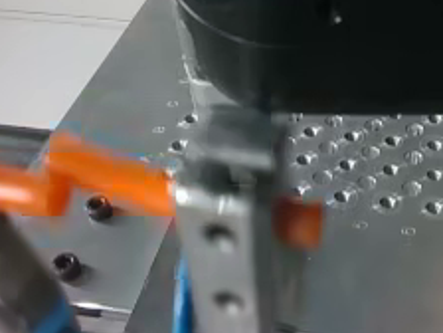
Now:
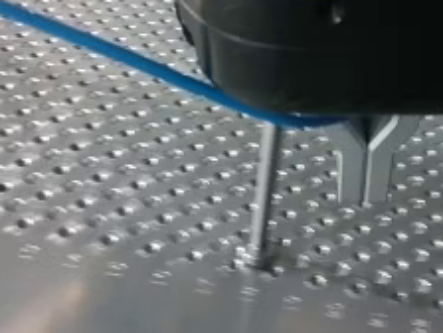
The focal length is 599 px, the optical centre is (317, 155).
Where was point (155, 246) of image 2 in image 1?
out of view
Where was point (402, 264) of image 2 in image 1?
out of view
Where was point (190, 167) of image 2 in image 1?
out of view
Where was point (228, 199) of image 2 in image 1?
out of view
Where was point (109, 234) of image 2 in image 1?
out of view
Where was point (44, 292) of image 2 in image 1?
out of view
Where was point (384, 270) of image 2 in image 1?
out of view
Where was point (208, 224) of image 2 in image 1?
out of view
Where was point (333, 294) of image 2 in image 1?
out of view
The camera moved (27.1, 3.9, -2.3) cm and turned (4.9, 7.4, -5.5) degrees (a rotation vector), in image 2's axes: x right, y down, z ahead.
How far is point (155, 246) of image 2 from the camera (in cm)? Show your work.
Same point in image 1: out of view, so can't triangulate
Estimated depth ≈ 29.2 cm
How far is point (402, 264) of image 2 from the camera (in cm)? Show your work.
Same point in image 1: out of view, so can't triangulate
Estimated depth ≈ 31.0 cm
